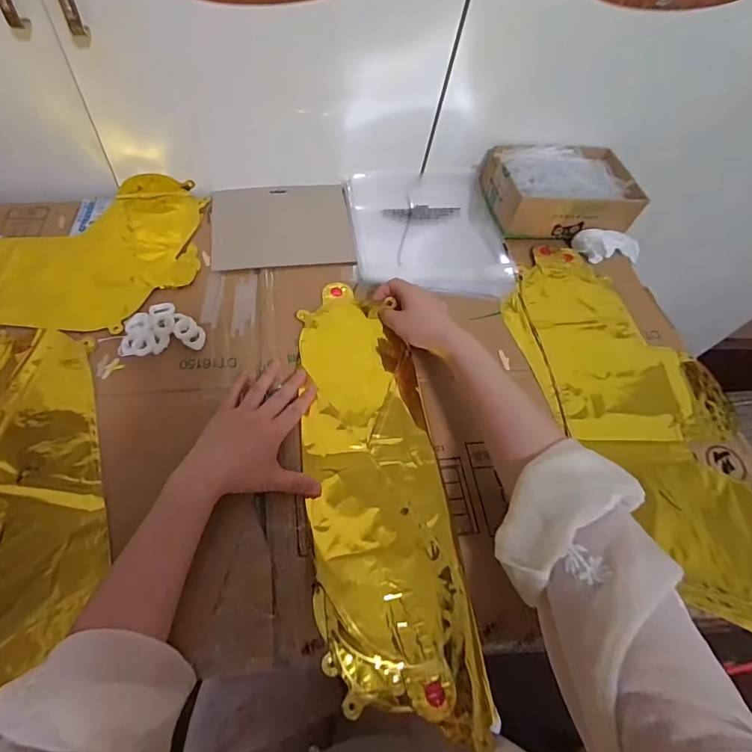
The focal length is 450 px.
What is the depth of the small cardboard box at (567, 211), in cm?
64.6
